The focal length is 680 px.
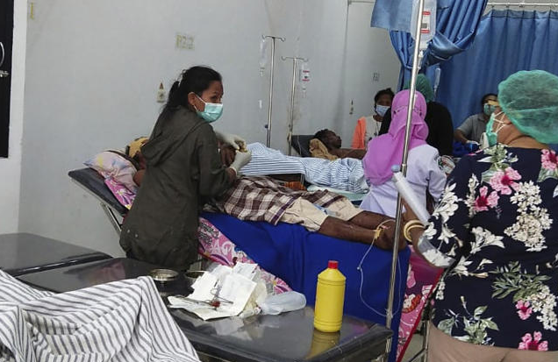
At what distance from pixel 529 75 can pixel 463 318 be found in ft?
2.32

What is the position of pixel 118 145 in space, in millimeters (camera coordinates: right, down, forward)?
(-1086, -239, 4561)

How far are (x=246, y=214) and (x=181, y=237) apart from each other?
426 millimetres

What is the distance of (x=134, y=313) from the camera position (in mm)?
1690

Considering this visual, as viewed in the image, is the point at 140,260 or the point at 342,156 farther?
the point at 342,156

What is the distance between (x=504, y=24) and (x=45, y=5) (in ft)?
15.1

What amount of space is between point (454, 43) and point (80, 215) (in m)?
3.43

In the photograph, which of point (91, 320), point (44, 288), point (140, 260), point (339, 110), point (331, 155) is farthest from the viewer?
point (339, 110)

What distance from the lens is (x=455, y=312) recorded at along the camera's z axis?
1.98 metres

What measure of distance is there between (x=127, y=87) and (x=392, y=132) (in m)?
2.04

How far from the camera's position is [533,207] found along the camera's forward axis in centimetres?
188

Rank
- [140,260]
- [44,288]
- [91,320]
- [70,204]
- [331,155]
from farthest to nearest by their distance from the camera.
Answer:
1. [331,155]
2. [70,204]
3. [140,260]
4. [44,288]
5. [91,320]

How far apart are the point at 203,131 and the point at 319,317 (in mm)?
1084

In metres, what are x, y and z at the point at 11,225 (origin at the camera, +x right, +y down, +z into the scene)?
(-1.22, 0.20, 3.02)

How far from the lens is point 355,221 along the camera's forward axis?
3147mm

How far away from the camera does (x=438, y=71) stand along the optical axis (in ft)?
22.6

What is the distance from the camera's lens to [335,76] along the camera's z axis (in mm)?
7700

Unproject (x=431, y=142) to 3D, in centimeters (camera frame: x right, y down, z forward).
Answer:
(82, -21, 376)

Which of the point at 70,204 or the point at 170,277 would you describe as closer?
the point at 170,277

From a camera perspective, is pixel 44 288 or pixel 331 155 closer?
pixel 44 288

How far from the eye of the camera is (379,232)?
116 inches

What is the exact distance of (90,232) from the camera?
449 centimetres

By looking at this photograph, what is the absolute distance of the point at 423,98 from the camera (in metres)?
3.50
